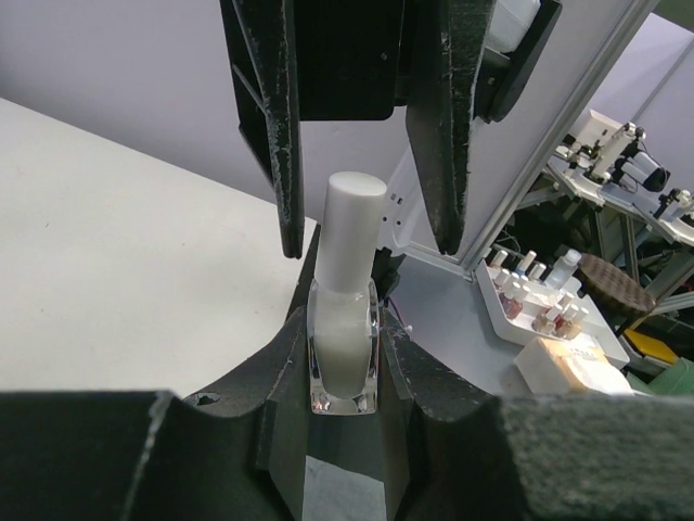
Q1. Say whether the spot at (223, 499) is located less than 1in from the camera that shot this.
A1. nope

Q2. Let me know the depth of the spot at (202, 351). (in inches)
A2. 19.9in

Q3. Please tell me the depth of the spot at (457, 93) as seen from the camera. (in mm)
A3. 114mm

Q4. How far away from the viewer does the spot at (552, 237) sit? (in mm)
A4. 2784mm

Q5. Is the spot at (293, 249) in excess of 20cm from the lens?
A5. nope

